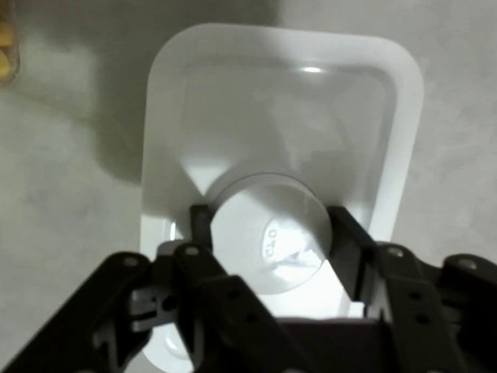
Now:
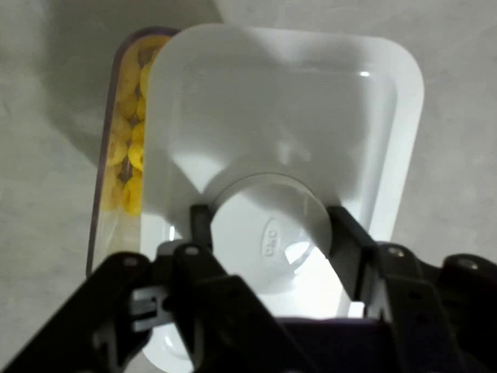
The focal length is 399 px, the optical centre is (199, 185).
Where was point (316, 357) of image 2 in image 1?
on the gripper
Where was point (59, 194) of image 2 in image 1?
out of view
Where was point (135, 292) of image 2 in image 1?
on the gripper
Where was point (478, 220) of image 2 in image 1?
[421, 34]
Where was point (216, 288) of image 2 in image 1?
on the gripper
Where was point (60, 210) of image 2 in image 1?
out of view
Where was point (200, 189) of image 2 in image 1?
moved
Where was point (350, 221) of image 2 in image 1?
on the gripper
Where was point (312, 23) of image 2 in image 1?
out of view
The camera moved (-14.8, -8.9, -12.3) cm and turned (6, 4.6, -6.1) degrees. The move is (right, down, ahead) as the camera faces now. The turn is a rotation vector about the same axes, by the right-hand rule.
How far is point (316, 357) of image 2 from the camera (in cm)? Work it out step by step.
Same point in image 1: it moves with the camera, so can't triangulate
Estimated depth ≈ 8.5 cm
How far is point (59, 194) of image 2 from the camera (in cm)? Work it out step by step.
Same point in image 1: out of view, so can't triangulate
Estimated depth ≈ 37.3 cm
